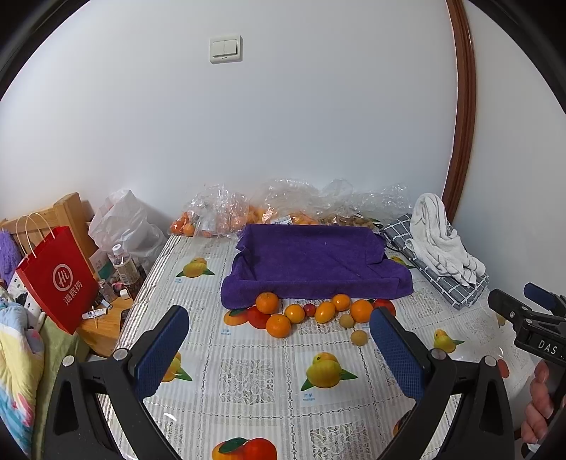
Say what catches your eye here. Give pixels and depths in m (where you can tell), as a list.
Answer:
- red paper shopping bag (58,280)
- white double light switch (225,49)
- plastic fruit-print tablecloth (248,375): 0.274 m
- patterned bed quilt (16,368)

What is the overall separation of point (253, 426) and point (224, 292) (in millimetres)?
238

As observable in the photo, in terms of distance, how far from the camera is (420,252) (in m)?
0.46

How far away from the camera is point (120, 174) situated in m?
0.58

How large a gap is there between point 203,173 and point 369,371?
646 mm

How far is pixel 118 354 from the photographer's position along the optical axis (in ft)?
0.20

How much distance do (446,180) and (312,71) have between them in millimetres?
616

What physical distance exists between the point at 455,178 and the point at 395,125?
321mm

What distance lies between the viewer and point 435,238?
438 millimetres

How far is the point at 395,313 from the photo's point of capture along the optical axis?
0.37 meters

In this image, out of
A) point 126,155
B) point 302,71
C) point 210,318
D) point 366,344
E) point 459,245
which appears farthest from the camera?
point 126,155

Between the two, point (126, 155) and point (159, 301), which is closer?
point (159, 301)

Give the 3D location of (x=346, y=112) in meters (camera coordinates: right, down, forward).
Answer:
(0.190, -0.379, 0.515)

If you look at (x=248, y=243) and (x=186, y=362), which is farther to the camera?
(x=248, y=243)

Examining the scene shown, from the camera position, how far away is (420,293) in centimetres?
40.5

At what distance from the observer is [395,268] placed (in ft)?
1.37

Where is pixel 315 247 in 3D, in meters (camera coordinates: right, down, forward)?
(0.087, 0.005, 0.531)

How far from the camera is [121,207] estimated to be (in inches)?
18.86
